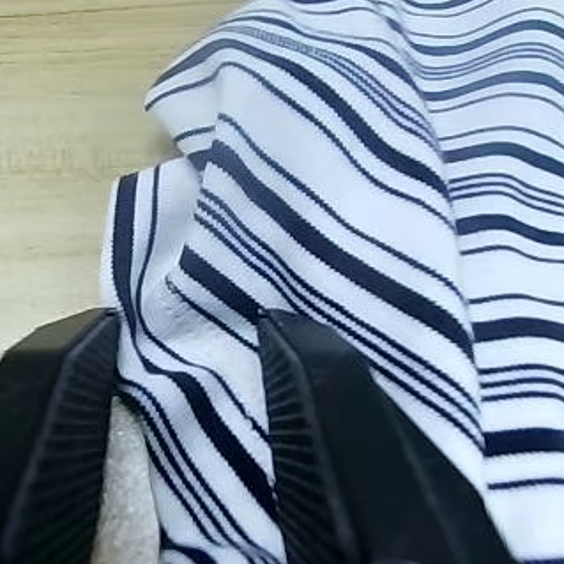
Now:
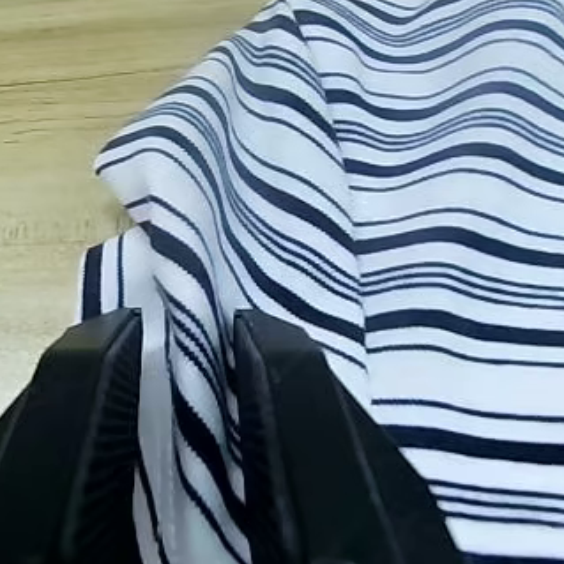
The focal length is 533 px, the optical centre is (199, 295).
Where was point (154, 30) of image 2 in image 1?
out of view
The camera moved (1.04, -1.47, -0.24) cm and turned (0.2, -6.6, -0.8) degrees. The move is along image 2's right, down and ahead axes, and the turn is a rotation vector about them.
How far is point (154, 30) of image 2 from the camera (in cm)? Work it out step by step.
Same point in image 1: out of view, so can't triangulate
Estimated depth ≈ 16.0 cm
